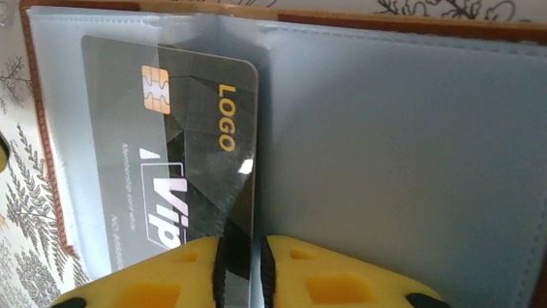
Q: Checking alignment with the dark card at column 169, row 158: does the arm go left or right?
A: left
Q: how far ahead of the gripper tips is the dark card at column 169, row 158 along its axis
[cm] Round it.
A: 1
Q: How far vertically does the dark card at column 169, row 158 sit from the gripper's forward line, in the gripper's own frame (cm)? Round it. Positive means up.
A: +2
